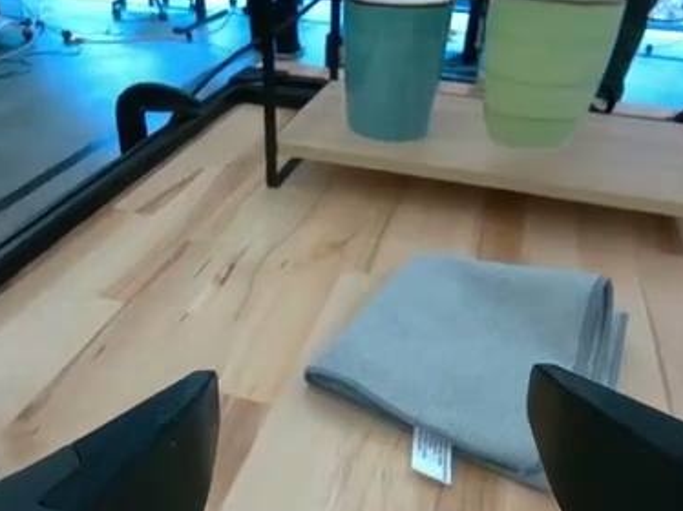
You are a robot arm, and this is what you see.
Q: To have a horizontal scan of the image reach the teal-blue mug at pixel 397,13 before the light green mug at pixel 552,30, should it begin at the left or right edge?
A: left
Q: In the camera view, which side of the teal-blue mug at pixel 397,13, right or left, faces away from the gripper?
A: right
Q: Sliding the camera sideways to centre the light green mug at pixel 552,30, which way should it move, left or right?
A: right
